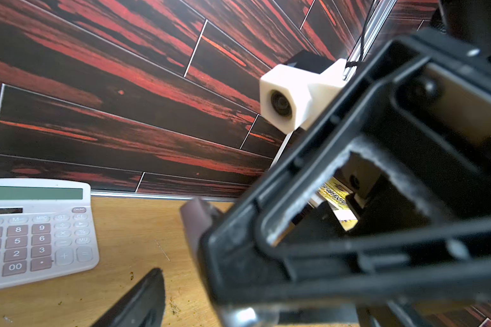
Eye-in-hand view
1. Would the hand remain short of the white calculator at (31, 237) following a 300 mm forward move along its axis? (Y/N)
N
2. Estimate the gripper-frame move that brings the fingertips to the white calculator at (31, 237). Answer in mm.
left by 291 mm, down by 124 mm, forward by 140 mm
